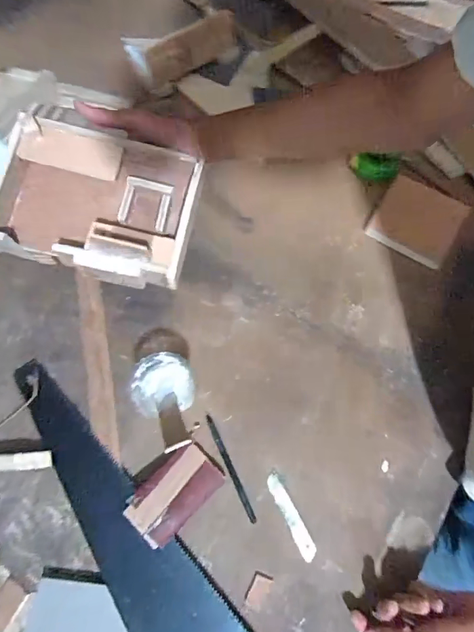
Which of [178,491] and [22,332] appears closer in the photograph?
[178,491]

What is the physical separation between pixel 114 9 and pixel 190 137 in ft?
2.134

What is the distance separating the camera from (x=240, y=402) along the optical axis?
1.813 feet

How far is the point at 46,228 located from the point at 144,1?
0.735 m

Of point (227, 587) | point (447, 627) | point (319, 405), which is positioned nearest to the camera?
point (447, 627)

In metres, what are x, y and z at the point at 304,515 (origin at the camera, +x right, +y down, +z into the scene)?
(0.082, 0.236, 0.506)

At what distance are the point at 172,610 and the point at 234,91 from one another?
721 mm

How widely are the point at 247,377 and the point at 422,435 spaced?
0.768 ft

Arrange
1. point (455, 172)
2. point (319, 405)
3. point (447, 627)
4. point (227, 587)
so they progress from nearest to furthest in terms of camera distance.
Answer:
point (447, 627)
point (227, 587)
point (319, 405)
point (455, 172)

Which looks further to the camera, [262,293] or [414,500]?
[262,293]

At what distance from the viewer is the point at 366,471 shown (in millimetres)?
518

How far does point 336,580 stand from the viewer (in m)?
0.493

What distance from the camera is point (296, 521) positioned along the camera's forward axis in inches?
19.92

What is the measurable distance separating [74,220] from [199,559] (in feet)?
1.354

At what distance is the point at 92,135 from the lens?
46.6 centimetres

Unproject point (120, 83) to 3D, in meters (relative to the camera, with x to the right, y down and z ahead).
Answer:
(-0.237, -0.481, 0.864)

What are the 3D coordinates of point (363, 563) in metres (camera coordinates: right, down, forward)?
(0.149, 0.286, 0.493)

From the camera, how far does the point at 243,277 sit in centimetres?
60.6

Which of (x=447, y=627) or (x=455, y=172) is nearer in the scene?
(x=447, y=627)

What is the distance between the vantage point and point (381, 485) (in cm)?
51.2

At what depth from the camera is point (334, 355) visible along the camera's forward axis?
1.858 feet

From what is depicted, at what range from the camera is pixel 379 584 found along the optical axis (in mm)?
477

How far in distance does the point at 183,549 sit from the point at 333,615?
184mm
